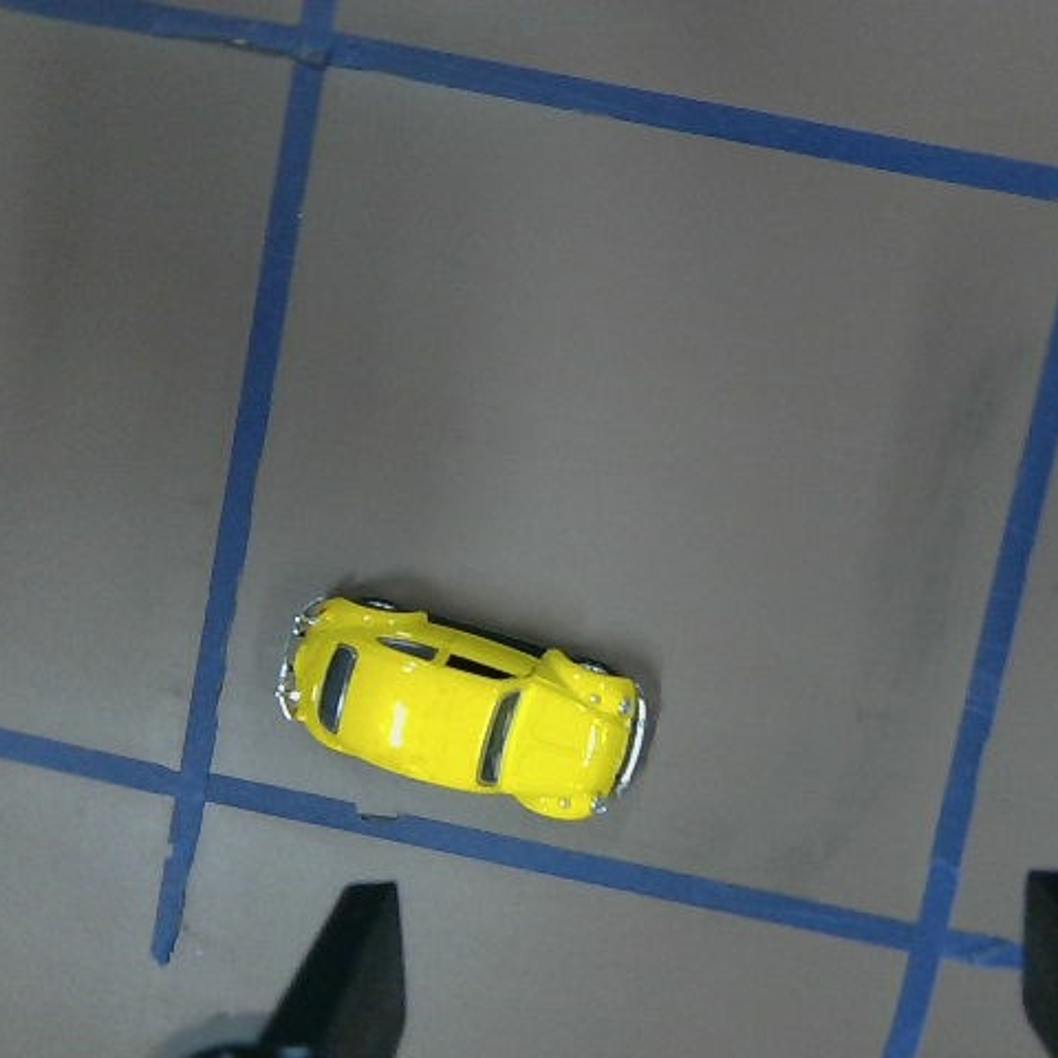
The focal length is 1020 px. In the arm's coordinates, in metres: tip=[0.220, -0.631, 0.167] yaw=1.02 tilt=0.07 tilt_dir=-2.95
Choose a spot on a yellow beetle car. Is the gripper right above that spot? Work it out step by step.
Yellow beetle car: at (446, 704)
Spot straight below the gripper: (697, 691)
Gap right in the image ≈ -0.073 m
Gap up in the image ≈ 0.004 m
Image right, in the arm's axes = (cos(yaw), sin(yaw)) = (cos(1.02), sin(1.02)) = (0.523, 0.852)
Image up, in the arm's axes = (-sin(yaw), cos(yaw)) = (-0.852, 0.523)
Move = gap right × image right + gap up × image up = -0.073 × (0.523, 0.852) + 0.004 × (-0.852, 0.523) = (-0.042, -0.060) m
New position = tip + move = (0.220, -0.631) + (-0.042, -0.060) = (0.178, -0.691) m
Distance to move = √((-0.042)² + (-0.060)²) = 0.073 m
Lined up (within 0.02 m)? 0.073 ≥ 0.02, so no
